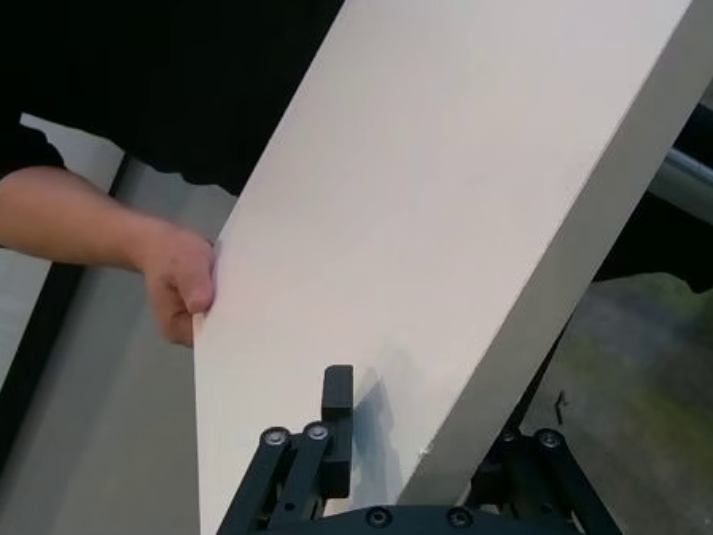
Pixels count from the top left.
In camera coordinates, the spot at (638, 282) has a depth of 126 cm.
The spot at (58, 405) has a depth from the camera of 121 cm.
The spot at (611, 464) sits 117 cm from the camera.
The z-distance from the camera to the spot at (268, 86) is 60 cm.
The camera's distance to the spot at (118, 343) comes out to 121 cm.
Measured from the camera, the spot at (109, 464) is 127 cm away.
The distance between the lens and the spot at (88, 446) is 125 cm.
